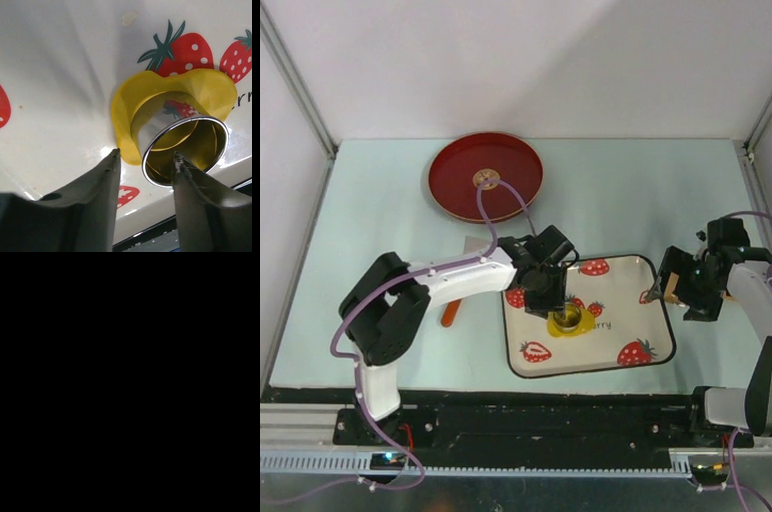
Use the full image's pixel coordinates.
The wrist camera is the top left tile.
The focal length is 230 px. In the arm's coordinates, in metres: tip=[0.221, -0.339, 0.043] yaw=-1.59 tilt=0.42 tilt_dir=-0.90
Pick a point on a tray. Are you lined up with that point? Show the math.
Tray: pixel (29, 132)
Spot straight below the gripper: (143, 148)
Gap right in the picture ≈ -0.069 m
Gap up in the picture ≈ 0.015 m
Picture right, in the arm's axes = (cos(yaw), sin(yaw)) = (cos(-1.59), sin(-1.59)) = (-0.019, -1.000)
Picture up, in the arm's axes = (-sin(yaw), cos(yaw)) = (1.000, -0.019)
Move = gap right · picture right + gap up · picture up = -0.069 · (-0.019, -1.000) + 0.015 · (1.000, -0.019) = (0.016, 0.069) m
New position = tip + move = (0.221, -0.339) + (0.016, 0.069) = (0.237, -0.270) m
Distance to move = √(0.016² + 0.069²) = 0.071 m
Lined up (within 0.02 m)? 0.071 ≥ 0.02, so no
